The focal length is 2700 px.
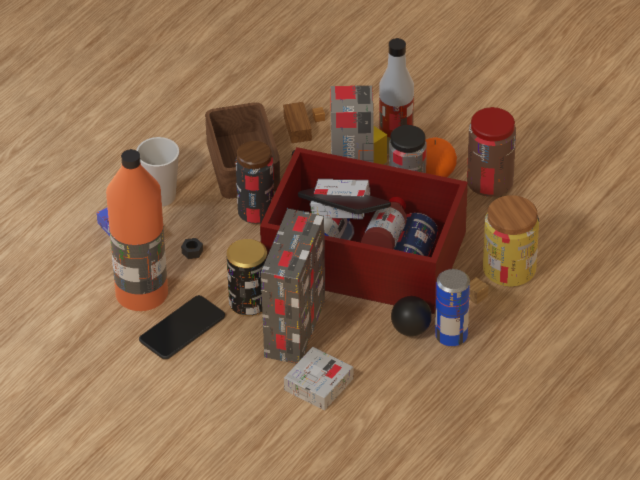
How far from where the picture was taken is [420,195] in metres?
4.544

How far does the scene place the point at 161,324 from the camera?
14.537 feet

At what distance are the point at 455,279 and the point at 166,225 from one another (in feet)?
1.856

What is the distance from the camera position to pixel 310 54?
492.2 cm

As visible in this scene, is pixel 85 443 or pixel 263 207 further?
pixel 263 207

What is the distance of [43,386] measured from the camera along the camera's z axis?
4.347 meters

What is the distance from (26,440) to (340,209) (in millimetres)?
640

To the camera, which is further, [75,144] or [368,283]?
[75,144]

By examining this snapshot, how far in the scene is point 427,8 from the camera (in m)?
5.011

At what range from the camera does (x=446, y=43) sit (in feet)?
16.205

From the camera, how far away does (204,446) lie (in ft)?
13.953

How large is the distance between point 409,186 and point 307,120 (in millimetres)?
301

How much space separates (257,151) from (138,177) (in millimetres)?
305

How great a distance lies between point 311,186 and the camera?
460.8cm

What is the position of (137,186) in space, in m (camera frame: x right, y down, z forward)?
(-0.291, -0.085, 4.291)

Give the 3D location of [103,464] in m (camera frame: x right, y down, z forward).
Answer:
(-0.340, 0.352, 4.228)

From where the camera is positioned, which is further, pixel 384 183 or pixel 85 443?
pixel 384 183

